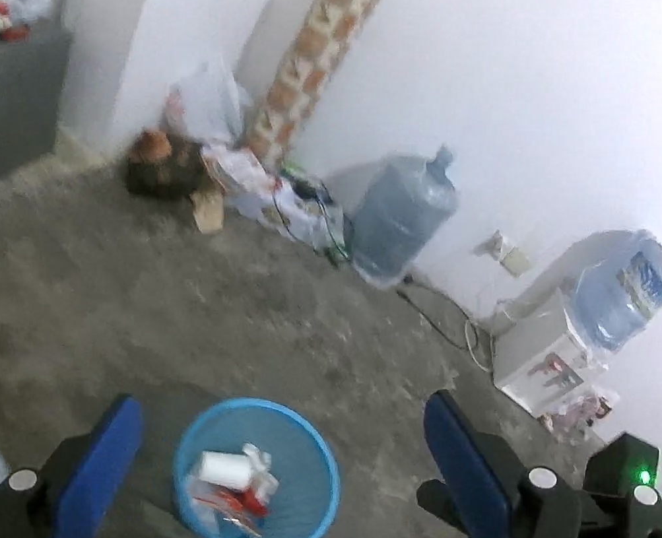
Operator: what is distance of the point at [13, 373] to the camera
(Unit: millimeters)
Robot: Its depth is about 577 mm.
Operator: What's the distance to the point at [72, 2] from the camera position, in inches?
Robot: 33.1 in, roughly.
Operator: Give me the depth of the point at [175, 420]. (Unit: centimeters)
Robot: 71.3 cm from the camera.
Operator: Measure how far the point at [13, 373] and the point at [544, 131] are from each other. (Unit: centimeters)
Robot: About 153.8 cm apart.
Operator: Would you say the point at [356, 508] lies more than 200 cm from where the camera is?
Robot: no
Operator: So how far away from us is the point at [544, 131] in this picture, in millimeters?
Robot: 1128 mm or so.
